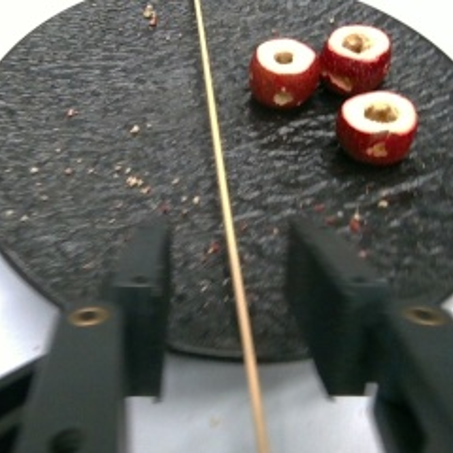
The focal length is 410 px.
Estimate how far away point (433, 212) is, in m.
0.14
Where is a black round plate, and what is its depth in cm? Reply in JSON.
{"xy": [91, 142], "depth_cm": 17.0}
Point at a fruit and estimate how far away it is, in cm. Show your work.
Position in the image: (282, 68)
Endpoints: (284, 38), (284, 108)
Size in pixels = 108 - 38 = 70 px
True size ≈ 3.2 cm
Distance from the camera = focal length × true size / size in pixels = 410 × 3.2 / 70 = 18.7 cm
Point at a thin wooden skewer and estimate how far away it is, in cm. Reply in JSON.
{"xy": [250, 353], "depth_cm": 11.2}
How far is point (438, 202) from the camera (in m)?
0.15
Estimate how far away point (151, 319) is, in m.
0.07
